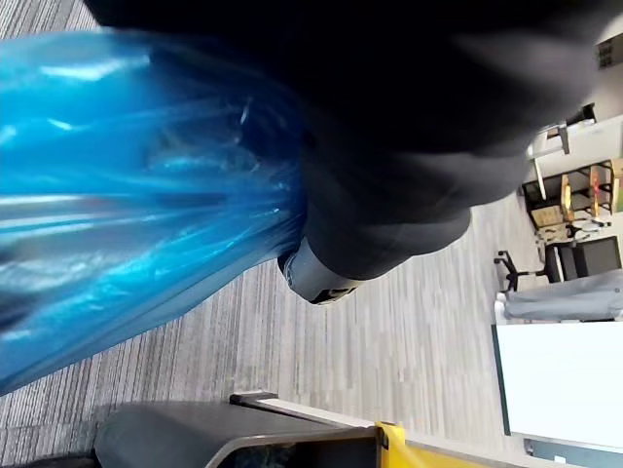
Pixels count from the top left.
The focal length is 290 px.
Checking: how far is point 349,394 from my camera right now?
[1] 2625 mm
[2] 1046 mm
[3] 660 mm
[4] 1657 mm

2

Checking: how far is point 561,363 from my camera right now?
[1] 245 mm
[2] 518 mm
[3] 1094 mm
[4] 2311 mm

4

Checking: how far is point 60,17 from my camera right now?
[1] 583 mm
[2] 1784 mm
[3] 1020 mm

1

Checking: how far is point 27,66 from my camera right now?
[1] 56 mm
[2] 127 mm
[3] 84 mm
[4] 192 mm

3

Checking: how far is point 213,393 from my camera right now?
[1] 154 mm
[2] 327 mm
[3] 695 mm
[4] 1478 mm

3

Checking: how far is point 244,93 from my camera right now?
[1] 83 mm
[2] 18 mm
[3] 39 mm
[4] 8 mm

1

